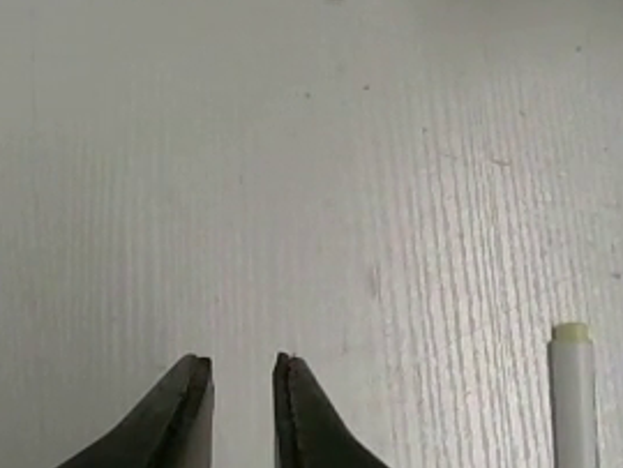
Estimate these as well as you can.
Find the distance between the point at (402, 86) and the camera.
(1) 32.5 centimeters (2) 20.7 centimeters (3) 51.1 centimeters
1

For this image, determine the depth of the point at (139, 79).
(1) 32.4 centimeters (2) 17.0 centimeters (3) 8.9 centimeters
1

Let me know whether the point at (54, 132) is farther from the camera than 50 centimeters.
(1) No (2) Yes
1

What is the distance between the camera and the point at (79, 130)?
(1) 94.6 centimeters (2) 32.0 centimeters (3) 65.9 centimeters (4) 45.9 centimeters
2

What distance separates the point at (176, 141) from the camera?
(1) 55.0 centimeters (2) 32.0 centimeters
2

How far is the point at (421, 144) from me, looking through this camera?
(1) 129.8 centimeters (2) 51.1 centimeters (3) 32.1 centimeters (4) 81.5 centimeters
3

